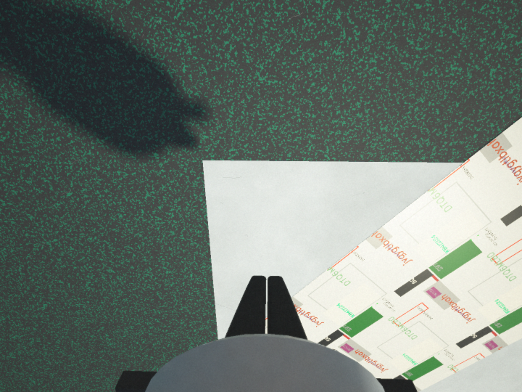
> 2 inches forward along the gripper axis — would that still leave it short of the sheet of paper at (432, 276)? Answer yes or no.
yes
> Which way must you shift to be aligned with the sheet of paper at (432, 276): left or right?
right
